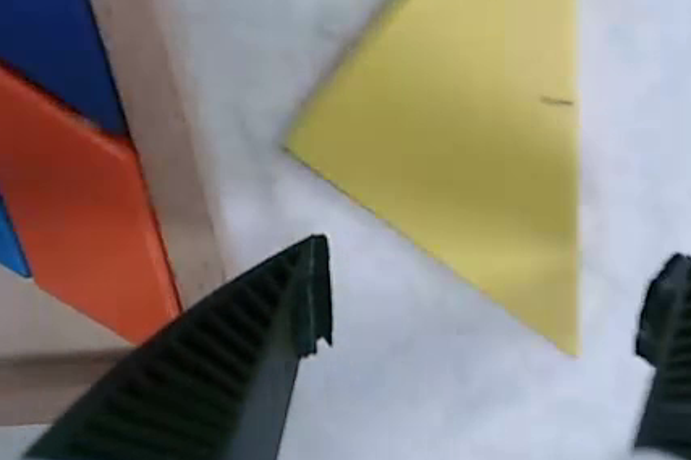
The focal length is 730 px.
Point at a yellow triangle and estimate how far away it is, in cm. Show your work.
Location: (479, 140)
Opposite edges: (329, 76), (576, 76)
Size in pixels = 576 - 329 = 247 px
Actual size ≈ 3.9 cm
Depth = focal length × actual size / size in pixels = 730 × 3.9 / 247 = 11.5 cm
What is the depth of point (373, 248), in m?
0.139
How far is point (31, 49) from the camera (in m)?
0.117
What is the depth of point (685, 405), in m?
0.086
